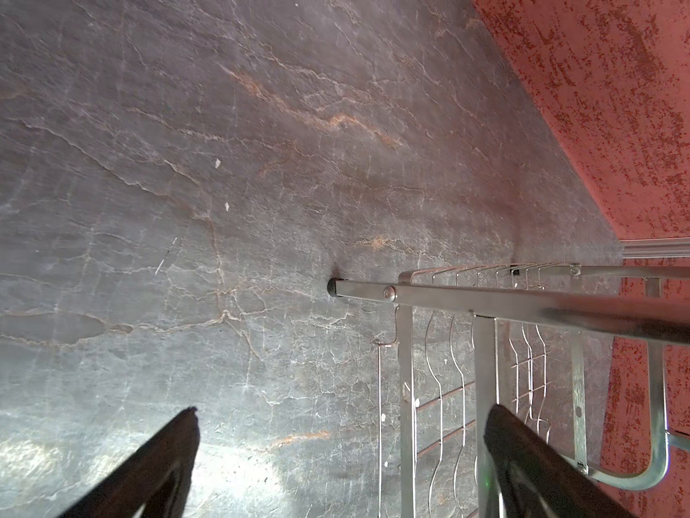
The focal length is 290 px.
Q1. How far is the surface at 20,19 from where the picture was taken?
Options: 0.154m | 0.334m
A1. 0.154m

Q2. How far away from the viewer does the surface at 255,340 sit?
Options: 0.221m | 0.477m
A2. 0.221m

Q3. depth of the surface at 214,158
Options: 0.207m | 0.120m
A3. 0.207m

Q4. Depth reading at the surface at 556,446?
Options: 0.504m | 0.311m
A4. 0.504m

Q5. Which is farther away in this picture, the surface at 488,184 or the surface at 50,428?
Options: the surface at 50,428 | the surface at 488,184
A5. the surface at 488,184

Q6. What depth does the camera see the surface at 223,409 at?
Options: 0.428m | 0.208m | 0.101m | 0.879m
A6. 0.208m

